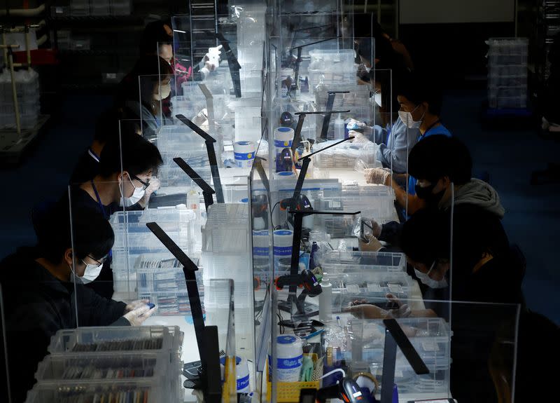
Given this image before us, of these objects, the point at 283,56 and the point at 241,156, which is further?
the point at 283,56

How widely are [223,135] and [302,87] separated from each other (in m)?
1.37

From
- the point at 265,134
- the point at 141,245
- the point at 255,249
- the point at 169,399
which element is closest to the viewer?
the point at 169,399

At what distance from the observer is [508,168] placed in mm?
7668

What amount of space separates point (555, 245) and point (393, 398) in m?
3.93

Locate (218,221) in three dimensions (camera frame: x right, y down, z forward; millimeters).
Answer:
(-208, 69, 2697)

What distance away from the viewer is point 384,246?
378cm

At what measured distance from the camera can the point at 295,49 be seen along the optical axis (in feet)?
21.7

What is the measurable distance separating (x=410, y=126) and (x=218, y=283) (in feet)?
9.91

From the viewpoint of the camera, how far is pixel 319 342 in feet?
8.64

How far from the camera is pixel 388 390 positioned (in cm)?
232

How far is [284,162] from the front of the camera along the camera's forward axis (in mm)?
4414

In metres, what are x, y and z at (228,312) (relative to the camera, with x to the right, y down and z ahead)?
(-0.15, 0.32, 2.26)

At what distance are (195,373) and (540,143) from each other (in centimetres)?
692

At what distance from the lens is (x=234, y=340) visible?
7.53 ft

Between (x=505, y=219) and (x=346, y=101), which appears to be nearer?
(x=346, y=101)

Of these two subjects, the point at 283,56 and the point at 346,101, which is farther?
the point at 283,56

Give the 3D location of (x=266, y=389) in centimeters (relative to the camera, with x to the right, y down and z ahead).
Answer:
(-4, 59, 249)

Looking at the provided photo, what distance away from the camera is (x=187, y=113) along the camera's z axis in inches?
207

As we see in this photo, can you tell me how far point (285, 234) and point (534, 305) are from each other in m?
2.21

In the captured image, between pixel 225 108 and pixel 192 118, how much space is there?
0.22 meters

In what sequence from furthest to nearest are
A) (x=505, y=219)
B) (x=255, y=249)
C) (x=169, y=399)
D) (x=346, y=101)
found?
(x=505, y=219) → (x=346, y=101) → (x=255, y=249) → (x=169, y=399)

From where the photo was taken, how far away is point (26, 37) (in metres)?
8.23
